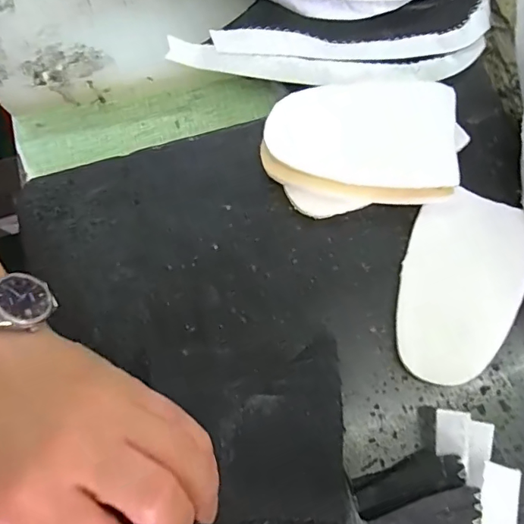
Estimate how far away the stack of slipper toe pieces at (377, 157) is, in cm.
28.5
